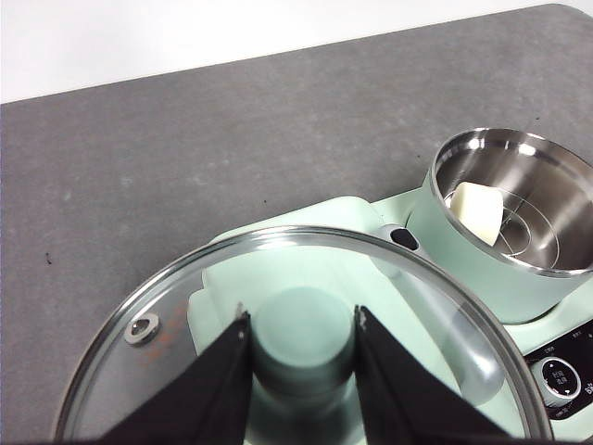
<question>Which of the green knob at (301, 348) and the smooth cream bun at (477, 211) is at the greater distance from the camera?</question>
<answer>The smooth cream bun.</answer>
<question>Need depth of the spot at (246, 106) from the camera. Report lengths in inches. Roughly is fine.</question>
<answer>Around 24 in.</answer>
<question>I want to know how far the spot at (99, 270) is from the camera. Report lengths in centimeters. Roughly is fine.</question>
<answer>Around 42 cm.</answer>
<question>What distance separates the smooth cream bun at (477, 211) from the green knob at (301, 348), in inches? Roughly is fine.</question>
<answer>Around 11 in.</answer>
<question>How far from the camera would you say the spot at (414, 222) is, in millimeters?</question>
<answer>Around 388 mm.</answer>
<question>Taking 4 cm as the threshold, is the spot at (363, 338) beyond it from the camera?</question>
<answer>Yes.</answer>
